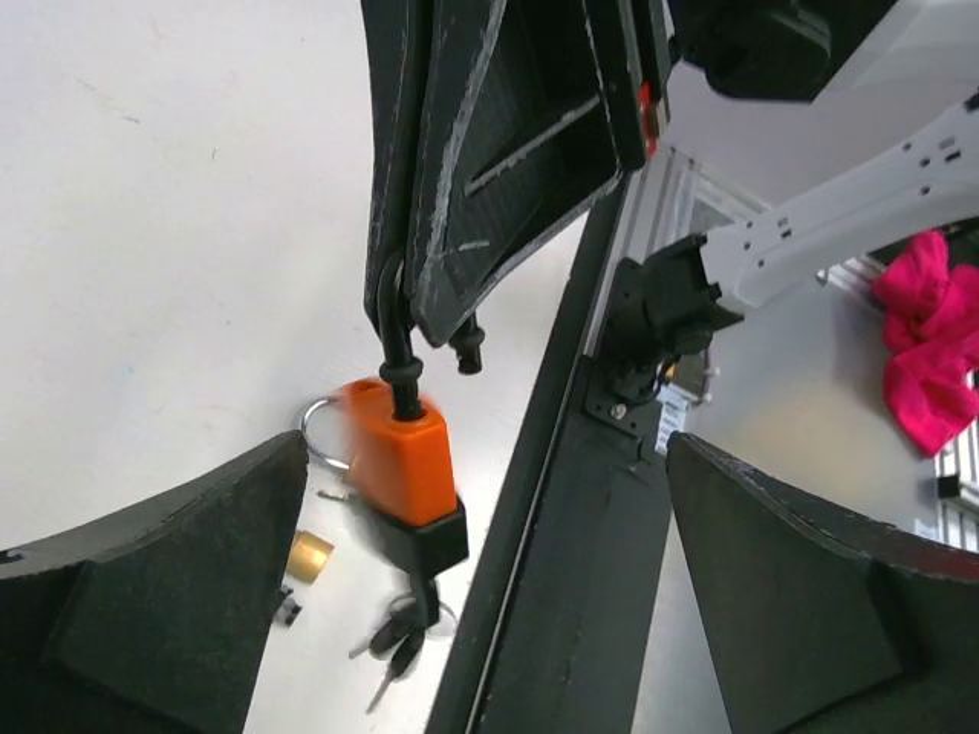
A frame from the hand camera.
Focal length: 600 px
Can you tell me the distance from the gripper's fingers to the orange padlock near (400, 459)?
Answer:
2.1 centimetres
